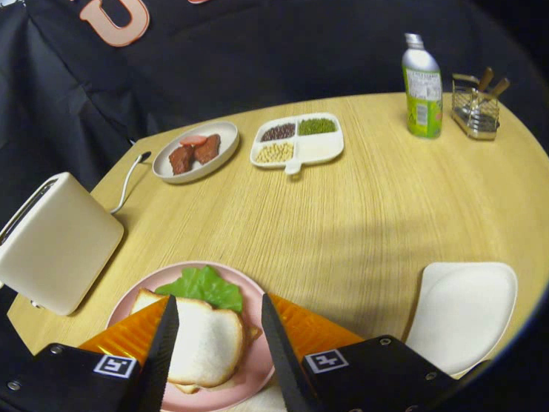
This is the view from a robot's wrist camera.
[request] Using depth, how far is the white bread slice at [204, 342] from the wooden bench at [366, 220]?
[reply] My estimate is 0.221 meters.
[request] Which one is farther, camera-wise: the wooden bench at [366, 220] or the round pink plate at [247, 376]?
[reply] That would be the wooden bench.
[request] I want to know how far the round pink plate at [247, 376] is from the point at [235, 22].
[reply] That's roughly 0.794 meters.
[request] Looking at this photo, what's the depth of the white bread slice at [204, 342]?
[reply] It's roughly 0.169 meters from the lens.
[request] Could you estimate how far the point at [235, 22] is from the camera?
[reply] I'd say 0.467 meters.
[request] How far does the point at [21, 176] lie from the point of view of this shot?
[reply] It's about 0.540 meters away.
